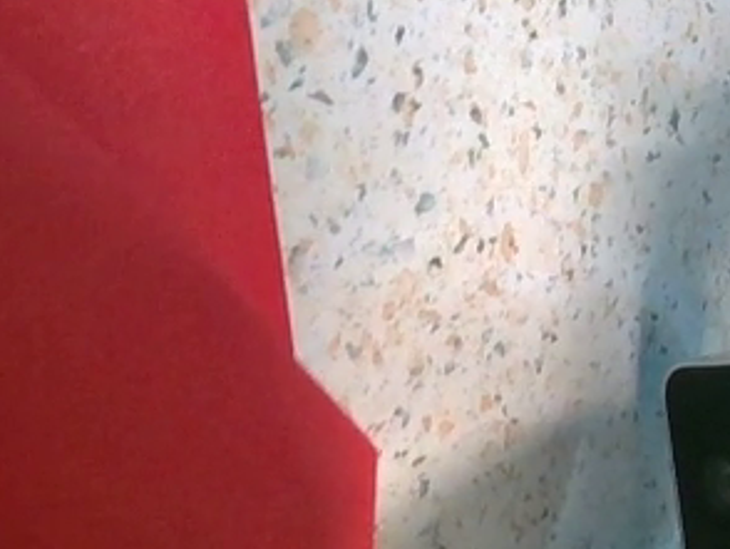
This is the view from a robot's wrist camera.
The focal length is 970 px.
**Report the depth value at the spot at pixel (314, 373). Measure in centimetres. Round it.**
Approx. 12 centimetres

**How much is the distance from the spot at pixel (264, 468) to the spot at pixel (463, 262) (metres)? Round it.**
Approx. 0.05 metres

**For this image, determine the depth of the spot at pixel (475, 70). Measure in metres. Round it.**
Approx. 0.13 metres

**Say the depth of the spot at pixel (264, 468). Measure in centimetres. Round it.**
Approx. 10 centimetres

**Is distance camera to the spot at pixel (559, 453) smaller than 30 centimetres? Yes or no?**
Yes

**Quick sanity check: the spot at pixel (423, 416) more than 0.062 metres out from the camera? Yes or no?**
Yes

